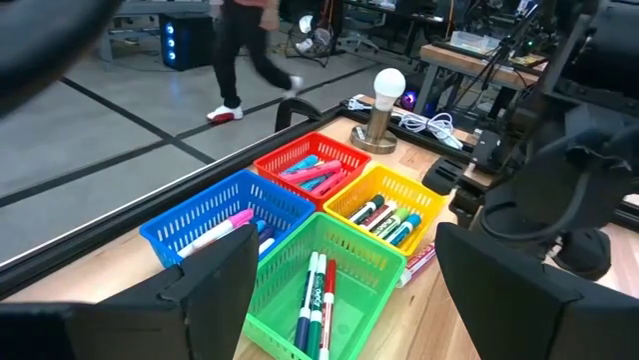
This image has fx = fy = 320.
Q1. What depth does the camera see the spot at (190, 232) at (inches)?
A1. 14

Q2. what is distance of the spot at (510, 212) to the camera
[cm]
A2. 27

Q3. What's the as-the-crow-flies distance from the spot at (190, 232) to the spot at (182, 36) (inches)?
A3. 139

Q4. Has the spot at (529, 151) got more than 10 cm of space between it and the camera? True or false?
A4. True

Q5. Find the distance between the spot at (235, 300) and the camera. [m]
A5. 0.08

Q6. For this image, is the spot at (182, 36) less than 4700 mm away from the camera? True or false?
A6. True

